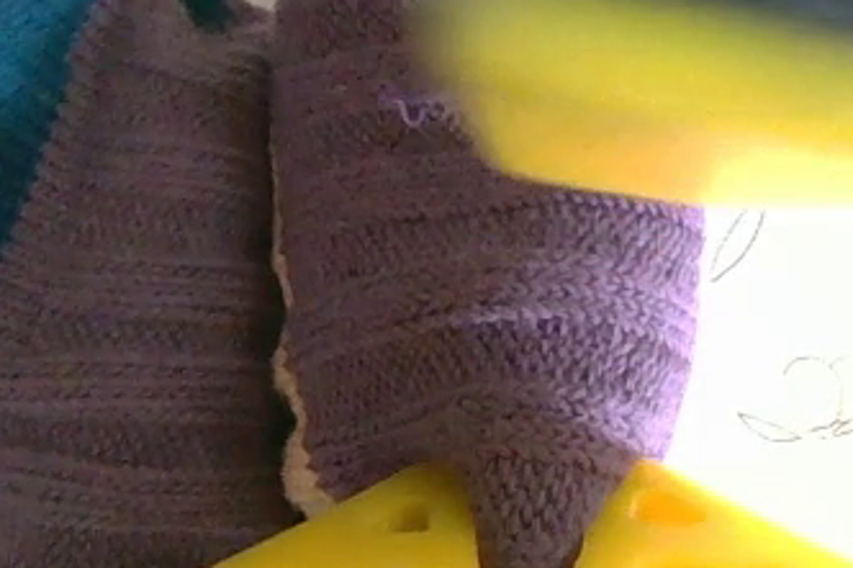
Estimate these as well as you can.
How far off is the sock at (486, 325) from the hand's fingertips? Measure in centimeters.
2.4 centimeters.

